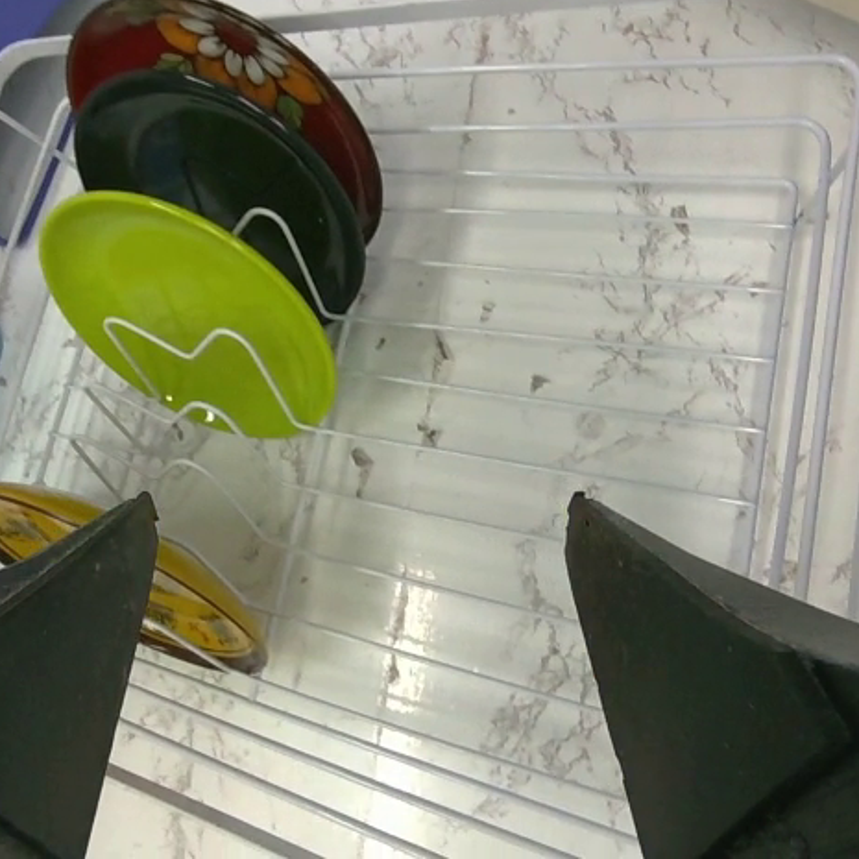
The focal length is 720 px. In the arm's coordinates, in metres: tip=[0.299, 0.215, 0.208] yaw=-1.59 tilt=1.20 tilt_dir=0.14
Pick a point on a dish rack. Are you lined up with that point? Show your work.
Dish rack: pixel (599, 309)
Spot straight below the gripper: (528, 582)
Gap right in the image ≈ 0.044 m
Gap up in the image ≈ 0.124 m
Image right, in the arm's axes = (cos(yaw), sin(yaw)) = (cos(-1.59), sin(-1.59)) = (-0.019, -1.000)
Image up, in the arm's axes = (-sin(yaw), cos(yaw)) = (1.000, -0.019)
Move = gap right × image right + gap up × image up = 0.044 × (-0.019, -1.000) + 0.124 × (1.000, -0.019) = (0.123, -0.046) m
Goal = tip + move = (0.299, 0.215) + (0.123, -0.046) = (0.422, 0.169) m
Length of the move = √(0.123² + (-0.046)²) = 0.131 m
Lined up (within 0.02 m)? 0.131 ≥ 0.02, so no
